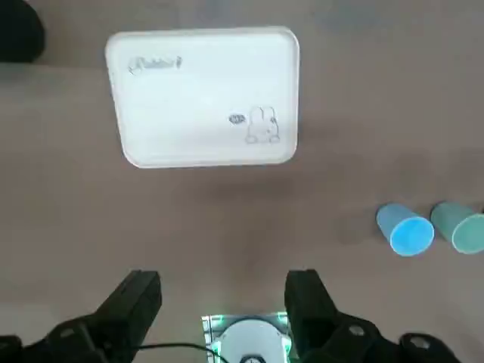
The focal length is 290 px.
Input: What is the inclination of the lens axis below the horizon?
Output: 70°
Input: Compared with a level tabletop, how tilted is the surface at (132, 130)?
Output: 2°
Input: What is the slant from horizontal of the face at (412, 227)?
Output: 8°
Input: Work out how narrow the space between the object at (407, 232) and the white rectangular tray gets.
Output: 20.6 centimeters
